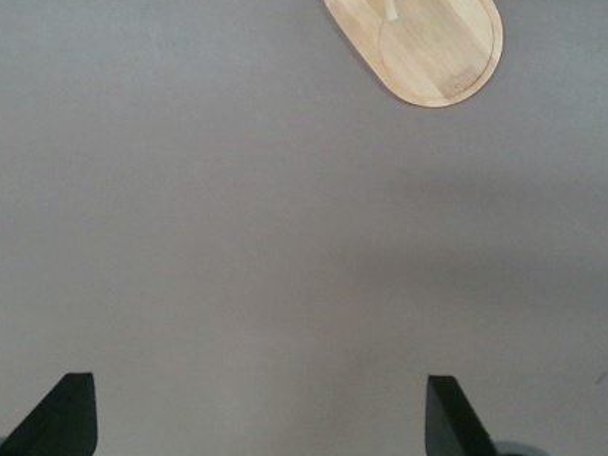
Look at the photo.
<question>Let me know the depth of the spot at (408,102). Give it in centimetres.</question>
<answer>60.0 centimetres</answer>
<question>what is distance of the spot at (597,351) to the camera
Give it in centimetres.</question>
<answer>65.8 centimetres</answer>
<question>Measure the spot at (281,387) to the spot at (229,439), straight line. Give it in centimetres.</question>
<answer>9.6 centimetres</answer>
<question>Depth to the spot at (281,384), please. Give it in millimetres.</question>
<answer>680 millimetres</answer>
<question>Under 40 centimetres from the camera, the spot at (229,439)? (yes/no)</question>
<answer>no</answer>
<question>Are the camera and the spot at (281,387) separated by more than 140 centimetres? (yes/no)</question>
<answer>no</answer>
